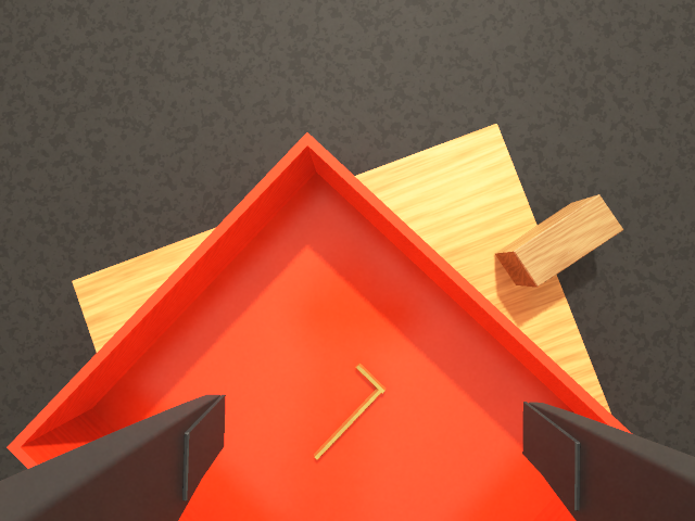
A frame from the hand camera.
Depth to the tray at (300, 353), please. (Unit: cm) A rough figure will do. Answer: 20cm.
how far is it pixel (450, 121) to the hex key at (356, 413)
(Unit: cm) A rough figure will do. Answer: Close to 20cm.
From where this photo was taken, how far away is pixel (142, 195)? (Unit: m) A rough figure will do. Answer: Approximately 0.21m.
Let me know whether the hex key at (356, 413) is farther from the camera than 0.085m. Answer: yes
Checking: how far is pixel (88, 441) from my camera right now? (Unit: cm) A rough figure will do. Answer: The depth is 18cm.
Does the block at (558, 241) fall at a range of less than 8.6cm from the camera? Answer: no
